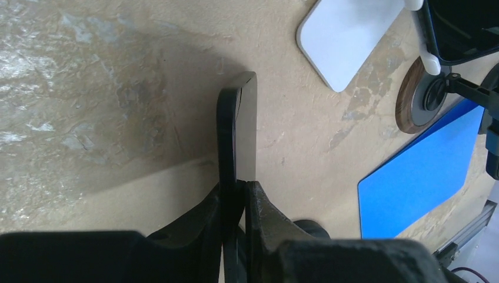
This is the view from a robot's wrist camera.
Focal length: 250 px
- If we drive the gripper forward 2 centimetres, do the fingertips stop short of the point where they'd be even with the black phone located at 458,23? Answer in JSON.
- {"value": true}
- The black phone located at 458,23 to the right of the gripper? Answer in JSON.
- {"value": true}
